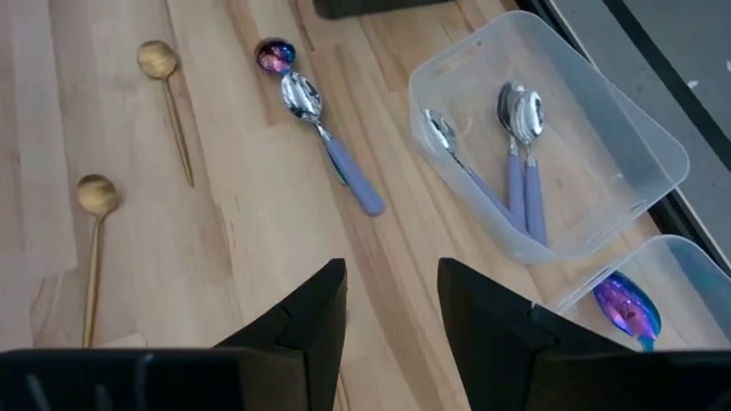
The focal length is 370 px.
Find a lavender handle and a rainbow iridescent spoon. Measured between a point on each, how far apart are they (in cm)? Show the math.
Lavender handle: pixel (361, 187), depth ≈ 35.4 cm
Rainbow iridescent spoon: pixel (628, 307), depth ≈ 30.4 cm
Offset in the image plane ≈ 24.5 cm
Depth offset = 35.4 − 30.4 = 5.0 cm
Total distance = √(offset in the image plane² + depth offset²) = √(24.5² + 5.0²) = 25.0 cm
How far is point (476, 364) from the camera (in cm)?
8.0
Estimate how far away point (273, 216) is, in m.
0.35
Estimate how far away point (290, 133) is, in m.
0.38
